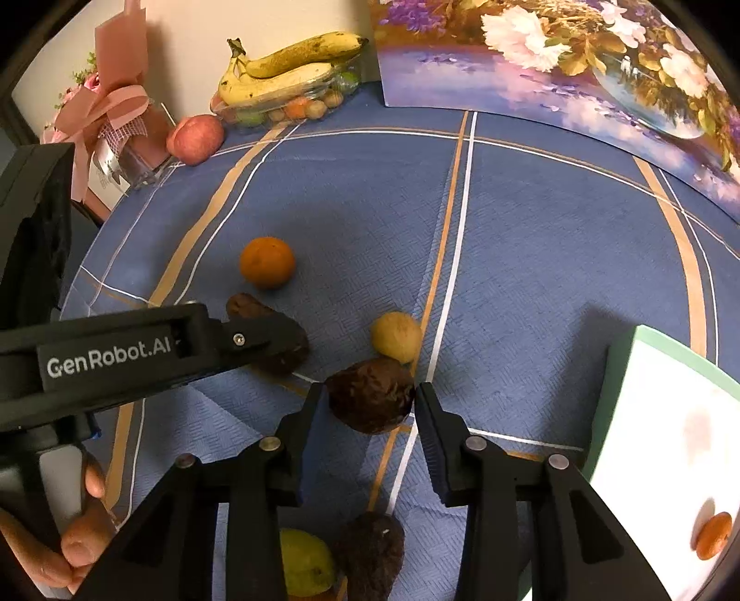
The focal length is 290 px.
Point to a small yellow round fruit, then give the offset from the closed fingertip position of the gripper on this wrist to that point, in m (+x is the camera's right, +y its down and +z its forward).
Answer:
[397, 335], offset (0.012, -0.028, 0.001)

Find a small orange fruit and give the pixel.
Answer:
(715,536)

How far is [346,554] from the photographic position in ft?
0.282

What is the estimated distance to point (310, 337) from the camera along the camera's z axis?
0.522 feet

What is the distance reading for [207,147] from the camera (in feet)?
0.942

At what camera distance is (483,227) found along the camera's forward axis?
0.532 ft

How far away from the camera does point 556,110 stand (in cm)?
18.0

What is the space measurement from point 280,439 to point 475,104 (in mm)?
321

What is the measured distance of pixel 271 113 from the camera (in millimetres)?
277

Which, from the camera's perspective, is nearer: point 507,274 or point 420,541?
point 420,541

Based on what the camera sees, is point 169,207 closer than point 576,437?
No

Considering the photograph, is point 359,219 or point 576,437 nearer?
point 576,437

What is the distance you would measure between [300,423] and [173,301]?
0.188 meters

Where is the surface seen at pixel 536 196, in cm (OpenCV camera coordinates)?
(11.9, -8.6, 16.3)

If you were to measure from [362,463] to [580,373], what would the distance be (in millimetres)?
123

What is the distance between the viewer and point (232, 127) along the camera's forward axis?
0.306 metres

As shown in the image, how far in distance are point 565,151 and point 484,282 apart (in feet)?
0.574

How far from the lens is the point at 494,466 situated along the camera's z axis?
62 mm

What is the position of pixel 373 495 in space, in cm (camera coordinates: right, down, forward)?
(0.2, 8.8, 12.0)
